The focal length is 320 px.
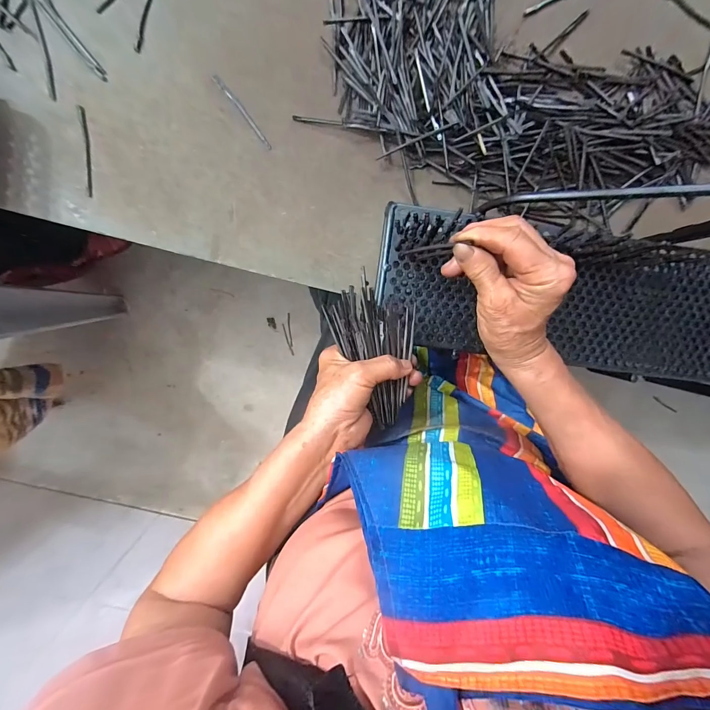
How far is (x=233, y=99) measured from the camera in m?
0.381

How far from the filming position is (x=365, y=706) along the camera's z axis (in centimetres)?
15.4

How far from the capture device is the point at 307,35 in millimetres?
372

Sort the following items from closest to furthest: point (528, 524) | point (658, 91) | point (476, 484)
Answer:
1. point (528, 524)
2. point (476, 484)
3. point (658, 91)

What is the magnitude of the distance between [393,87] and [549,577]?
0.468m

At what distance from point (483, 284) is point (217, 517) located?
30.0 cm

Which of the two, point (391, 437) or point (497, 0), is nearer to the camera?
point (391, 437)

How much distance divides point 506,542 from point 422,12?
1.738 feet

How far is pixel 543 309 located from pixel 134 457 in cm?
123.4

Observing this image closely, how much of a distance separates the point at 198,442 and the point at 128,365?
32.1 cm

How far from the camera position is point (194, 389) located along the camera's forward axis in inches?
40.36

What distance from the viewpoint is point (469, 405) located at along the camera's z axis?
1.328 ft

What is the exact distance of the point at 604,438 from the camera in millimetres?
263

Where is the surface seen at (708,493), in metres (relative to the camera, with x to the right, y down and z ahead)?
(1.217, 0.477, 1.114)

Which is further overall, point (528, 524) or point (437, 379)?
point (437, 379)

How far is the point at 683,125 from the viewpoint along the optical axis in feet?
1.287

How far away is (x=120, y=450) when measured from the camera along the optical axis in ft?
3.430

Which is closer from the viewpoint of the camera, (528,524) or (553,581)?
(553,581)

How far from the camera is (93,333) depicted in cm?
89.8

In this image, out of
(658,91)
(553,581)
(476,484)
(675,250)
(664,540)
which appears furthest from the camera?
(658,91)

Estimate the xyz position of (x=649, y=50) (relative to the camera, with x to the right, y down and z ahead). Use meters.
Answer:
(0.359, -0.372, 0.395)

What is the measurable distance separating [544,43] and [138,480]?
54.68 inches

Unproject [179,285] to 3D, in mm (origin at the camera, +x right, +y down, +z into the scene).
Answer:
(-507, -202, 933)
